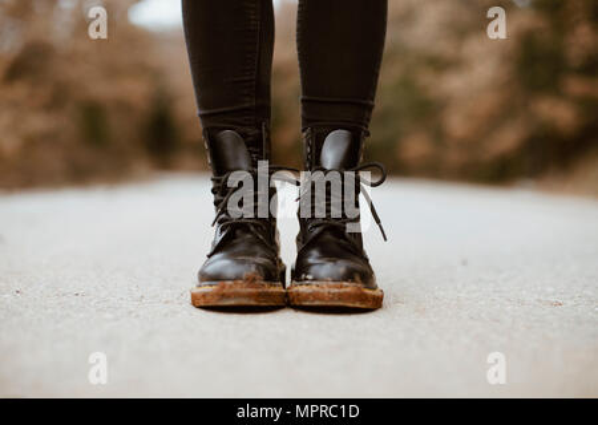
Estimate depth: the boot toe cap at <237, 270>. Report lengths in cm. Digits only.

94.8

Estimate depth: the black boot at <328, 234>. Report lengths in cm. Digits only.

100.1

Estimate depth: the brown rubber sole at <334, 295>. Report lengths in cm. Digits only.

94.1

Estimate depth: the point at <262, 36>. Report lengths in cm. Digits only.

102.0

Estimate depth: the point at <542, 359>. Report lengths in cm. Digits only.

80.6

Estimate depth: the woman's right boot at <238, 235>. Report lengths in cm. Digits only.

100.5

